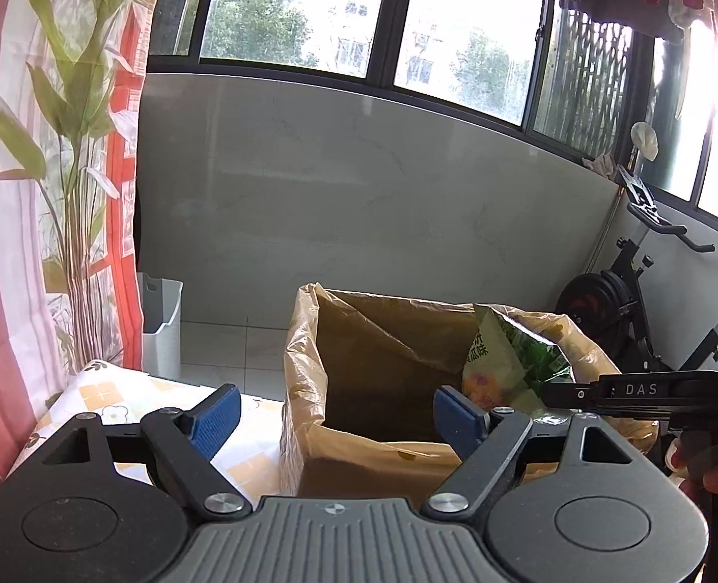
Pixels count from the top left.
I need the depth offset of pixel (187,317) relative to pixel (143,14), please. Round it. Reply in plain English. The extra depth of pixel (187,317) over pixel (143,14) is 3 ft.
Going by depth from the camera, is pixel (563,101) the nearer one relative to pixel (418,109)? Yes or no? no
Looking at this photo, what's the depth of pixel (260,210)? Round it. Reply in plain English. The range from the camera to pixel (260,210) is 4 ft.
Out of pixel (519,160) and pixel (83,96), which one is the farther away? Reply in plain English. Between pixel (519,160) and pixel (83,96), the one lying at greater depth is pixel (519,160).
